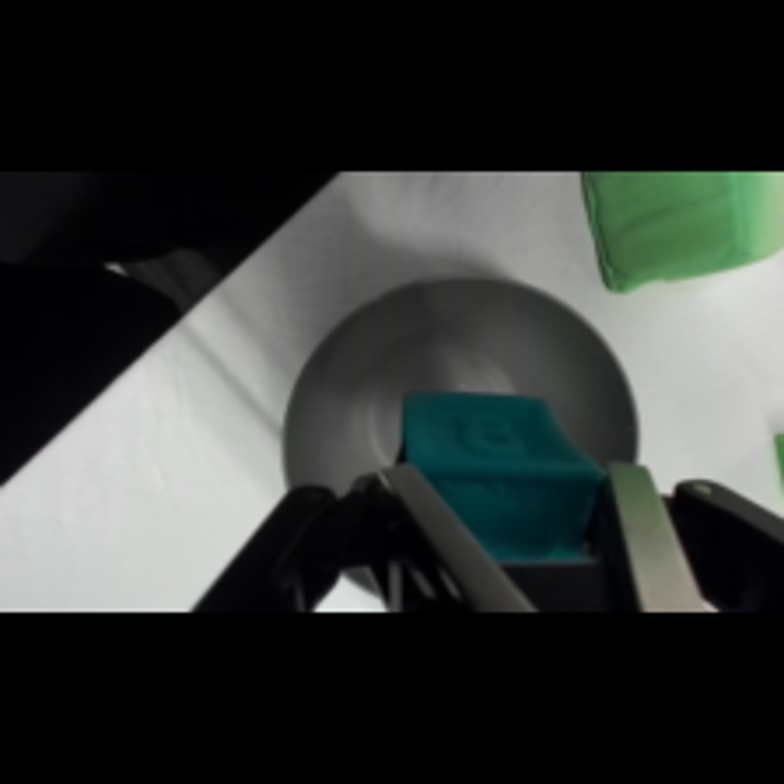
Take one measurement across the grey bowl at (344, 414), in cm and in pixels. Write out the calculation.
True span: about 15.5 cm
Opposite edges: (295, 397), (618, 363)
Span in the image = sqrt((618 - 295)^2 + (397 - 363)^2) = 325 px
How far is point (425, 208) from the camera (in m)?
0.240
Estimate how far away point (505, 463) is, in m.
0.116
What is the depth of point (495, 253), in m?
0.246
